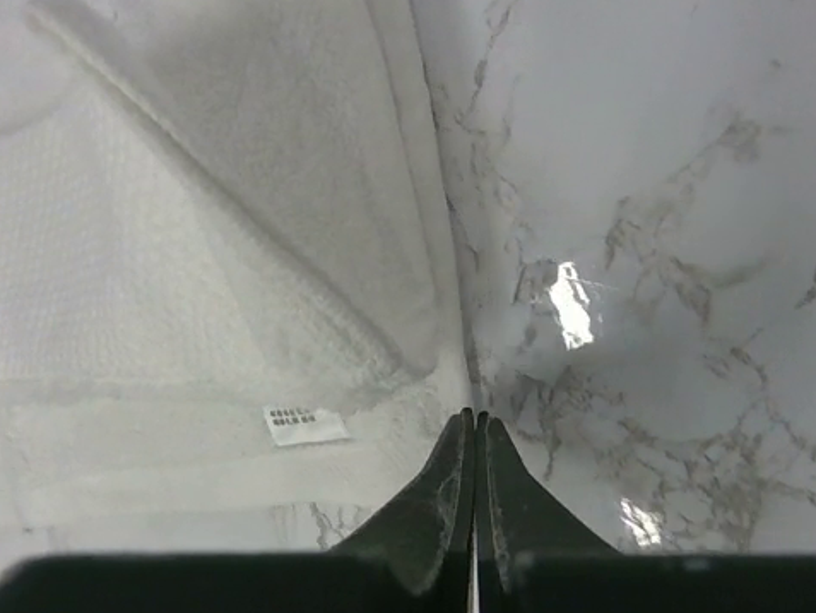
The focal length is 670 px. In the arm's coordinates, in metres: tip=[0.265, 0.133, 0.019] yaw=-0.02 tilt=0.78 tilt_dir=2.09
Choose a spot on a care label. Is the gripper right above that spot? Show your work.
Care label: at (291, 427)
Spot straight below the gripper: (493, 420)
Error right in the picture ~ -0.056 m
Error up in the picture ~ -0.007 m
Picture right, in the arm's axes = (cos(yaw), sin(yaw)) = (cos(-0.02), sin(-0.02)) = (1.000, -0.020)
Picture up, in the arm's axes = (-sin(yaw), cos(yaw)) = (0.020, 1.000)
Move = error right * picture right + error up * picture up = -0.056 * (1.000, -0.020) + (-0.007) * (0.020, 1.000) = (-0.056, -0.006) m
Goal = tip + move = (0.265, 0.133) + (-0.056, -0.006) = (0.209, 0.127) m
Length of the move = sqrt((-0.056)**2 + (-0.006)**2) = 0.056 m
Lined up (within 0.02 m)? 0.056 >= 0.02, so no
